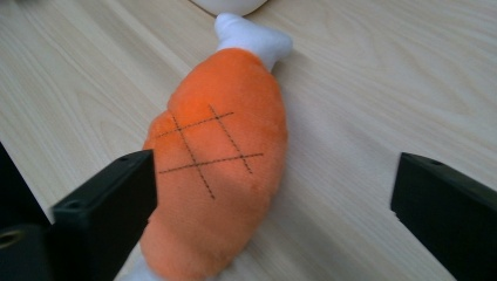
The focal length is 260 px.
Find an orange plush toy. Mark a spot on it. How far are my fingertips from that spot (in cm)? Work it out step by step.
Where the fingertips would meet: pixel (268, 159), depth ≈ 11.2 cm
Orange plush toy: pixel (216, 139), depth ≈ 12.2 cm
Ahead = object depth - fingertip depth = 12.2 - 11.2 = 1.0 cm
Right of the fingertips ≈ -2.4 cm
Down from the fingertips ≈ -0.9 cm
Distance = sqrt(ahead^2 + right^2 + down^2) = sqrt(1.0^2 + (-2.4)^2 + (-0.9)^2) = 2.8 cm
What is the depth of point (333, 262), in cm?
14.0
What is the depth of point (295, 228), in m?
0.149
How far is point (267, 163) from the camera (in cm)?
12.5
